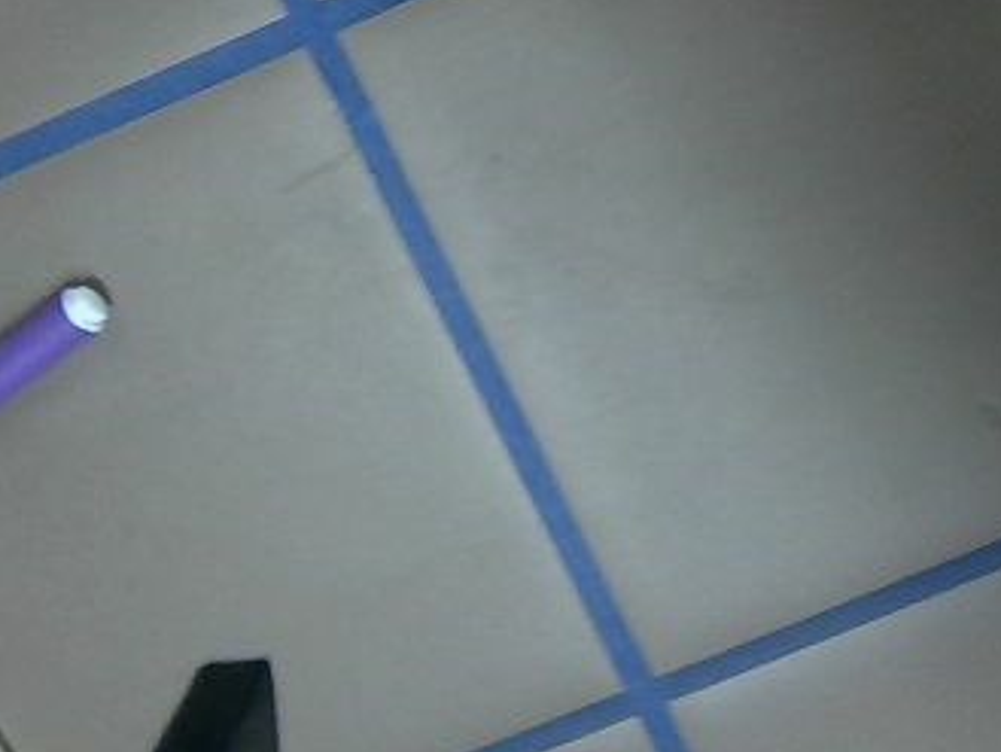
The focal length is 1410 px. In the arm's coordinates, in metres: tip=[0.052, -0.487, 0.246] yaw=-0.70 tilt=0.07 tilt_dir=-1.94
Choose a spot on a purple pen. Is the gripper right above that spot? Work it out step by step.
Purple pen: at (71, 318)
Where the gripper would land: (616, 211)
Gap right in the image ≈ -0.160 m
Gap up in the image ≈ -0.026 m
Image right, in the arm's axes = (cos(yaw), sin(yaw)) = (cos(-0.70), sin(-0.70)) = (0.765, -0.644)
Image up, in the arm's axes = (-sin(yaw), cos(yaw)) = (0.644, 0.765)
Move = gap right · image right + gap up · image up = -0.160 · (0.765, -0.644) + (-0.026) · (0.644, 0.765) = (-0.139, 0.083) m
New position = tip + move = (0.052, -0.487) + (-0.139, 0.083) = (-0.087, -0.404) m
Distance to move = √((-0.139)² + 0.083²) = 0.162 m
Lined up (within 0.02 m)? 0.162 ≥ 0.02, so no
